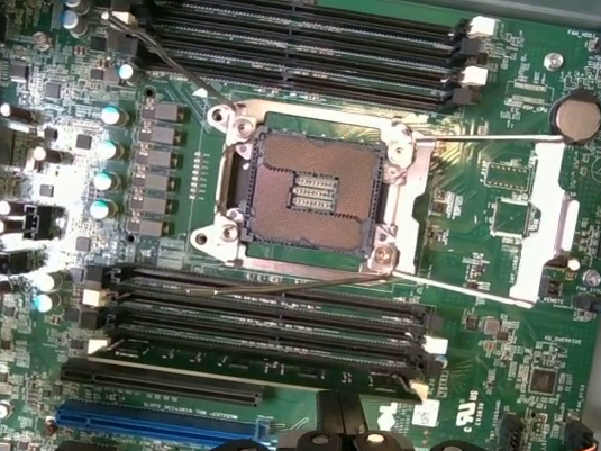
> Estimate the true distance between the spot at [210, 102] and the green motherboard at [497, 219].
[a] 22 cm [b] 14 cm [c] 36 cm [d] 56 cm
b
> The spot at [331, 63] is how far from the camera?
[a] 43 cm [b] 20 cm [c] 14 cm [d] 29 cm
b
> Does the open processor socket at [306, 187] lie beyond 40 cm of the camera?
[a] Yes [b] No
b
